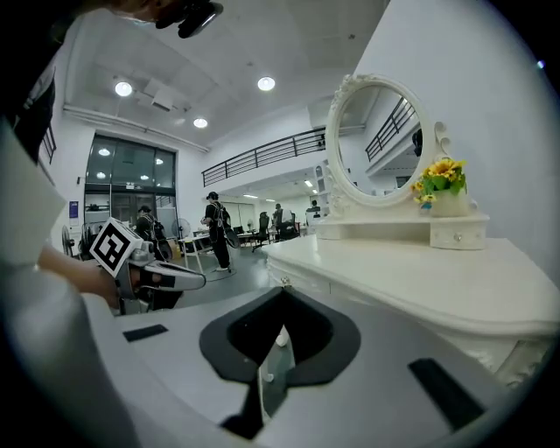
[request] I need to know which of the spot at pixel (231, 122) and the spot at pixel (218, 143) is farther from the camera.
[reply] The spot at pixel (218, 143) is the more distant one.
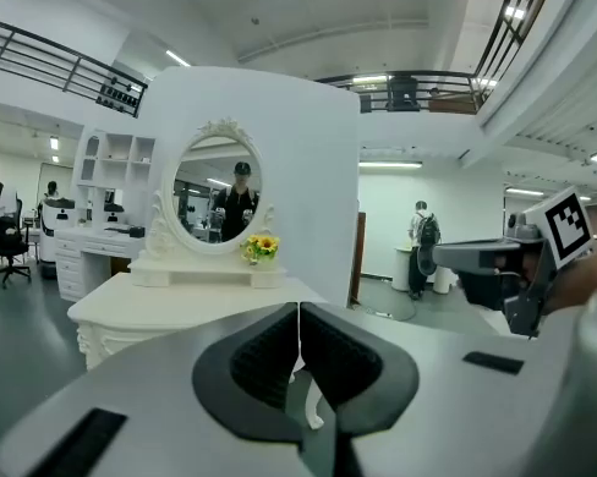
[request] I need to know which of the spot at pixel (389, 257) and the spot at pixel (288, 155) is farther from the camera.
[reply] The spot at pixel (389, 257) is the more distant one.
